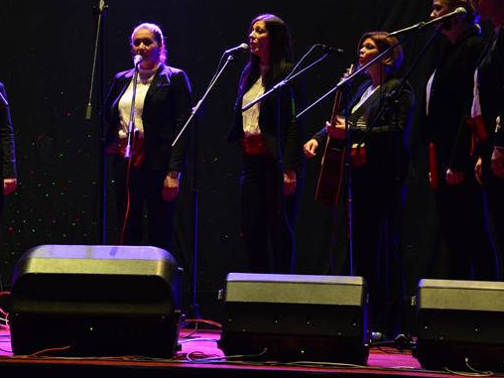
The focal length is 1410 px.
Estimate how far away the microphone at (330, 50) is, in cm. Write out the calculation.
Opposite edges: (320, 47), (344, 52)
True size across the line of sight ≈ 12.7 cm
Apparent size = √((344 − 320)² + (52 − 47)²) = 25 px
Distance = focal length × true size / apparent size = 1410 × 12.7 / 25 = 716.3 cm
